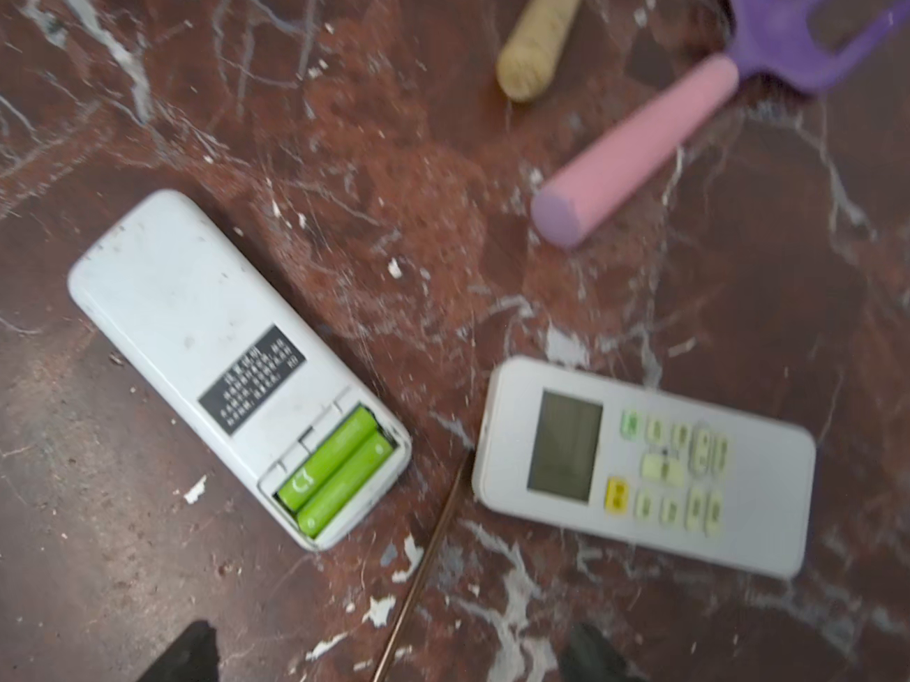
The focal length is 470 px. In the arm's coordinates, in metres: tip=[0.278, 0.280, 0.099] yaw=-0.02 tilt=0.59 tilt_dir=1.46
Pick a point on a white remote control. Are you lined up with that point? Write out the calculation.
White remote control: at (211, 343)
Spot straight below the gripper: (365, 541)
Gap right in the image ≈ -0.056 m
Gap up in the image ≈ 0.069 m
Image right, in the arm's axes = (cos(yaw), sin(yaw)) = (cos(-0.02), sin(-0.02)) = (1.000, -0.020)
Image up, in the arm's axes = (-sin(yaw), cos(yaw)) = (0.020, 1.000)
Move = gap right · image right + gap up · image up = -0.056 · (1.000, -0.020) + 0.069 · (0.020, 1.000) = (-0.055, 0.070) m
Goal = tip + move = (0.278, 0.280) + (-0.055, 0.070) = (0.223, 0.350) m
Length of the move = √((-0.055)² + 0.070²) = 0.089 m
Lined up (within 0.02 m)? 0.089 ≥ 0.02, so no
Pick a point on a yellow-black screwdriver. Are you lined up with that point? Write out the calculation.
Yellow-black screwdriver: at (407, 603)
Spot straight below the gripper: (365, 541)
Gap right in the image ≈ 0.015 m
Gap up in the image ≈ -0.021 m
Image right, in the arm's axes = (cos(yaw), sin(yaw)) = (cos(-0.02), sin(-0.02)) = (1.000, -0.020)
Image up, in the arm's axes = (-sin(yaw), cos(yaw)) = (0.020, 1.000)
Move = gap right · image right + gap up · image up = 0.015 · (1.000, -0.020) + (-0.021) · (0.020, 1.000) = (0.015, -0.021) m
Goal = tip + move = (0.278, 0.280) + (0.015, -0.021) = (0.293, 0.259) m
Length of the move = √(0.015² + (-0.021)²) = 0.026 m
Lined up (within 0.02 m)? 0.026 ≥ 0.02, so no
